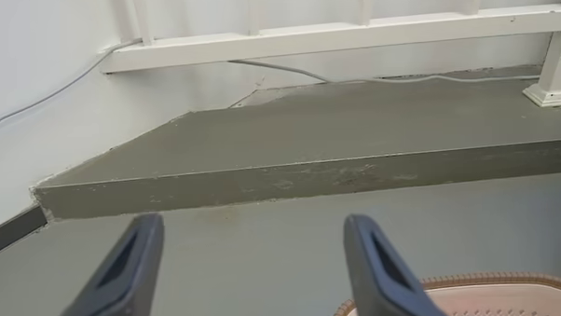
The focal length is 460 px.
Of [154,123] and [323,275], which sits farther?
[154,123]

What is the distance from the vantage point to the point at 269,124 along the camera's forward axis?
94.8 cm

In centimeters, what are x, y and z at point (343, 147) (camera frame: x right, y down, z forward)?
(11.5, -1.8, 85.9)

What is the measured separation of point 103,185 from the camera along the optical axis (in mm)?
794

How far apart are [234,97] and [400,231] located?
1.607ft

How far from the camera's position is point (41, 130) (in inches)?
29.70

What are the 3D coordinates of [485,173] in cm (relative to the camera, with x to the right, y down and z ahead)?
(37.5, 3.0, 87.0)

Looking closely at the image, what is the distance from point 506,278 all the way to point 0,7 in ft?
2.484

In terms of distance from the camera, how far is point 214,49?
82.3cm

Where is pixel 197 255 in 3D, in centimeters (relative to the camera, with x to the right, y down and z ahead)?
(-13.8, 16.2, 73.5)

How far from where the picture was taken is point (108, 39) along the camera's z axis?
2.627 feet

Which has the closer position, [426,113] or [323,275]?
[323,275]

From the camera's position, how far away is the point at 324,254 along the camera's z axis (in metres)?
0.727

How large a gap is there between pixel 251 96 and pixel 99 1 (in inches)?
15.58

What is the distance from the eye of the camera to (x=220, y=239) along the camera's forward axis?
764 millimetres

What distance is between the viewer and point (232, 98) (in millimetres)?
1045

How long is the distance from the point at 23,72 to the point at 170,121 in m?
0.327

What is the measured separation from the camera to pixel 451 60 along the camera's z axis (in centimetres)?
108.7

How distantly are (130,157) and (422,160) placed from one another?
1.777 feet

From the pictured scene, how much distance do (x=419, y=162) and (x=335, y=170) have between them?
0.152 meters
